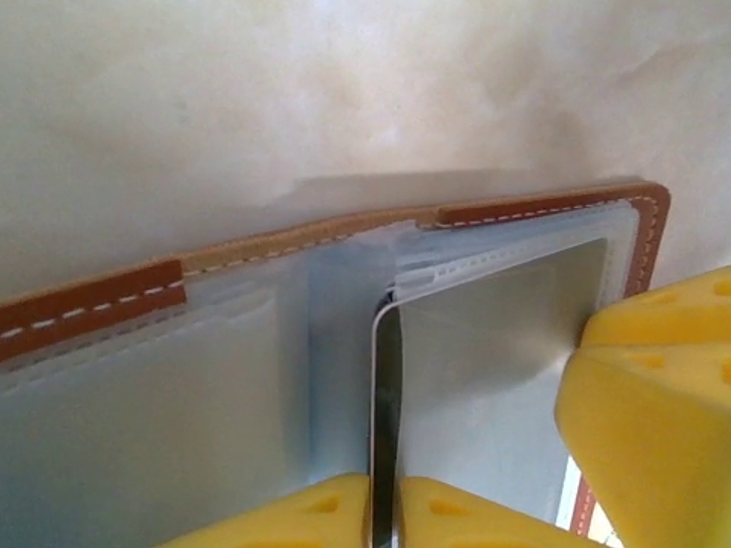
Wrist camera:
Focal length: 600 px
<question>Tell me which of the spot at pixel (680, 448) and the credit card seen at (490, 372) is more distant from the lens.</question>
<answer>the credit card seen at (490, 372)</answer>
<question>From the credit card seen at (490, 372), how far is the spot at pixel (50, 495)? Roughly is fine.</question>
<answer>8 centimetres</answer>
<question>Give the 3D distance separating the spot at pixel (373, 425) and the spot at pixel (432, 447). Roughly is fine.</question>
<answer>2 centimetres</answer>
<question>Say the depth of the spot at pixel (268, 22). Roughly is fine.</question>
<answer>7 centimetres</answer>
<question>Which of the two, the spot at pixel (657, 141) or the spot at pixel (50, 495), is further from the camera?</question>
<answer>the spot at pixel (657, 141)</answer>
